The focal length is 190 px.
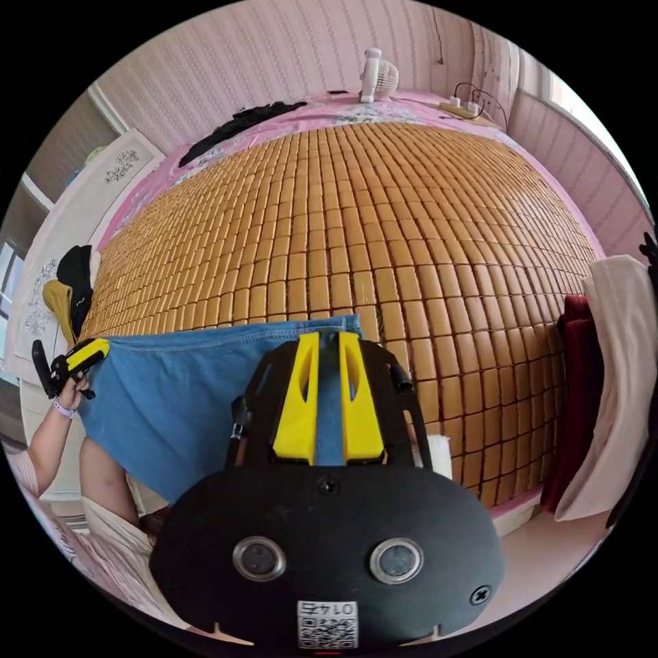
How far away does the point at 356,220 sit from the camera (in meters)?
0.232

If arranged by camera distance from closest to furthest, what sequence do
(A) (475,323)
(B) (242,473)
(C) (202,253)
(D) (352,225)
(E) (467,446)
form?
(B) (242,473), (E) (467,446), (A) (475,323), (D) (352,225), (C) (202,253)

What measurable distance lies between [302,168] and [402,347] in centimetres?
38.3

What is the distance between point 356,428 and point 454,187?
0.388 metres

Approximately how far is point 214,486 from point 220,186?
565 millimetres

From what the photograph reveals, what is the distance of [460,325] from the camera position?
174mm

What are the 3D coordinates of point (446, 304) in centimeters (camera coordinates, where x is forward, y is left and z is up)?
(18.2, -12.5, 3.3)

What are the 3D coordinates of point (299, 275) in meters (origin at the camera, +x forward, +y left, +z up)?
(0.218, 0.036, 0.071)

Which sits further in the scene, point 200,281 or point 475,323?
point 200,281

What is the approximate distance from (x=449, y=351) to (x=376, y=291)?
0.098 metres

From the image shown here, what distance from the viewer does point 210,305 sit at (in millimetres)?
234

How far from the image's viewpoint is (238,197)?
0.304 m

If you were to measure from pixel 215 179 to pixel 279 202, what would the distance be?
318 millimetres

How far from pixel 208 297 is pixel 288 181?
25.8cm

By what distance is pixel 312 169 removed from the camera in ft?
0.947

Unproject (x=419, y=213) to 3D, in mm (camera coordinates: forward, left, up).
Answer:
(220, -126, 170)

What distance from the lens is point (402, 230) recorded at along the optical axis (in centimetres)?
21.5

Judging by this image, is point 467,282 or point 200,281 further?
point 200,281

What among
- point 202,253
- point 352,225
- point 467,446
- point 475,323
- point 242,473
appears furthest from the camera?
point 202,253

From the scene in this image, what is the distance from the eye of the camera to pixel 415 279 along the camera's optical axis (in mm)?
194

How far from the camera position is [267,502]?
3.9 cm

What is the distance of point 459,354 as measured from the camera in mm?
167

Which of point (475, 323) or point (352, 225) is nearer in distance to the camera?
point (475, 323)
